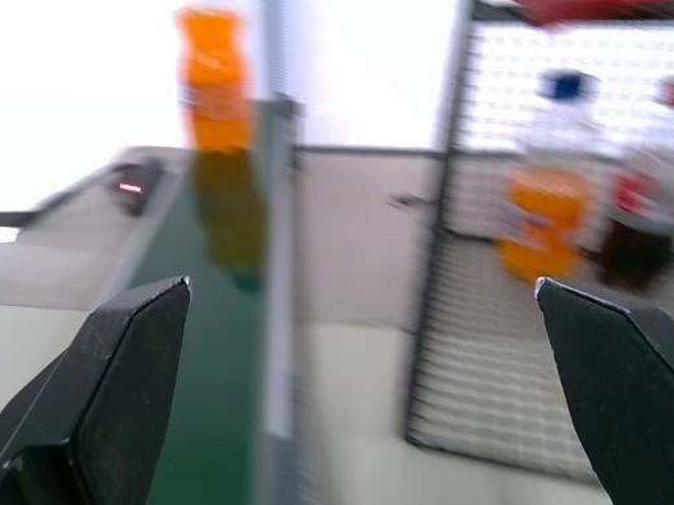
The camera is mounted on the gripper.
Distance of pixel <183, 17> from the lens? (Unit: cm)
~45.1 centimeters.

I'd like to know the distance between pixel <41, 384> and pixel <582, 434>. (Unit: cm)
~8.4 centimeters.

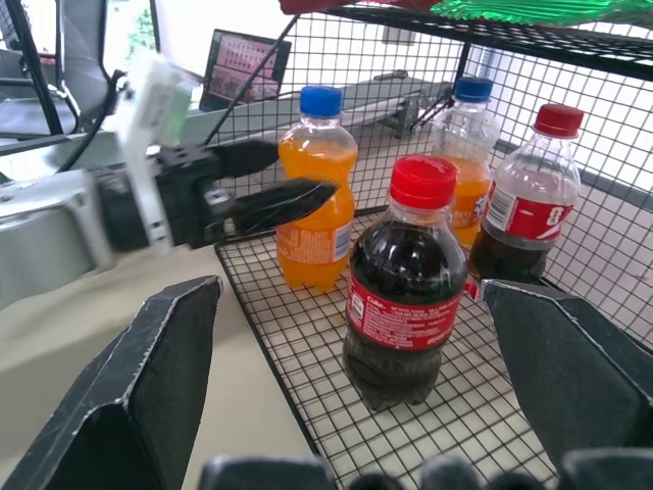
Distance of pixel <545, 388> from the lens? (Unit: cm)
~7.8 centimeters.

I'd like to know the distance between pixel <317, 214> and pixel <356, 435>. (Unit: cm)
~14.7 centimeters.

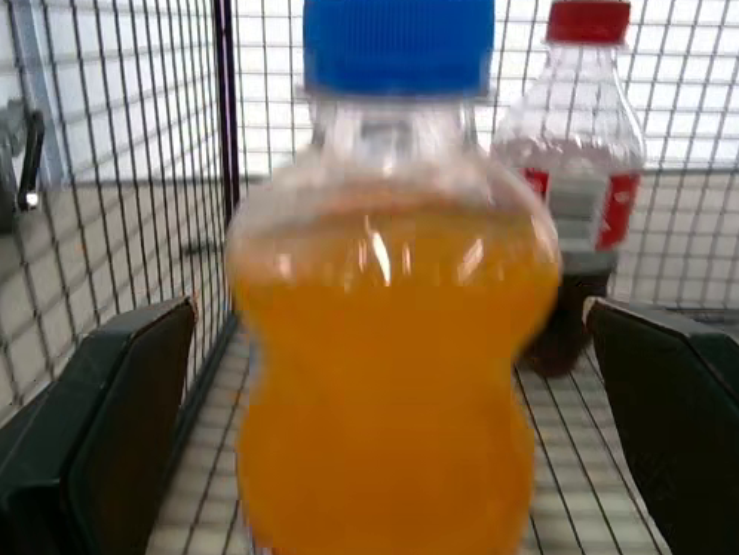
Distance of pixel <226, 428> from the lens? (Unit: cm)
~23.3 centimeters.

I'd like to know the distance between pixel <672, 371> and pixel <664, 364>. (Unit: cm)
~0.2 centimeters.

